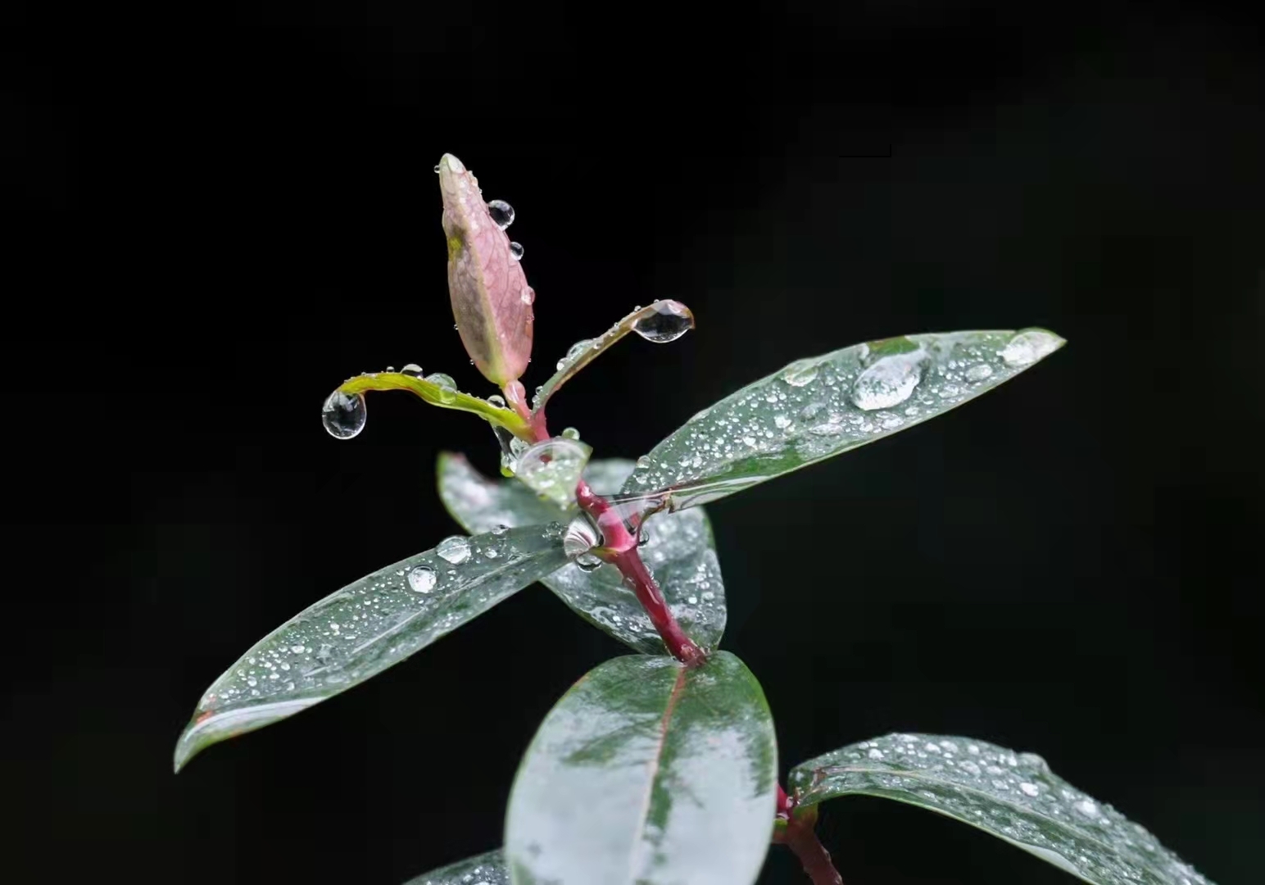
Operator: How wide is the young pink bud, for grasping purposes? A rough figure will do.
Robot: approximately 6 mm
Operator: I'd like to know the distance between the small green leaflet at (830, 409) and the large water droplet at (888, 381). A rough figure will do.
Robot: approximately 5 mm
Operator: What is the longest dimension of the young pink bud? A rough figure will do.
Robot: approximately 19 mm
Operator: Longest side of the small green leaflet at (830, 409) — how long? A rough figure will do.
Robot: approximately 38 mm
